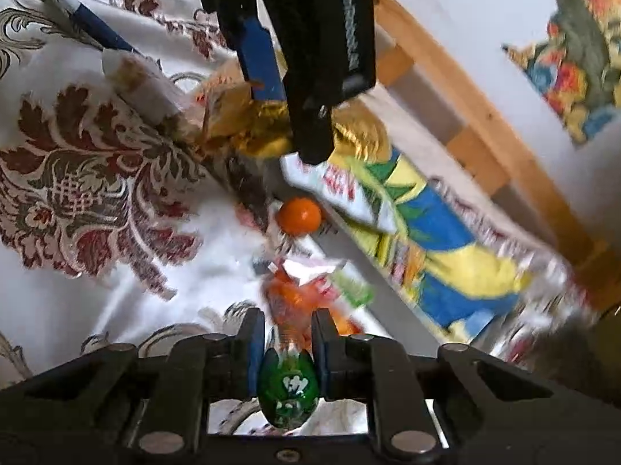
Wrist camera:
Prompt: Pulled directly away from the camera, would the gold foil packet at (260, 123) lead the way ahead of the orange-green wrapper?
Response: No.

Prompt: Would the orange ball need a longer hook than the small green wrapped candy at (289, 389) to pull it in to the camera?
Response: Yes.

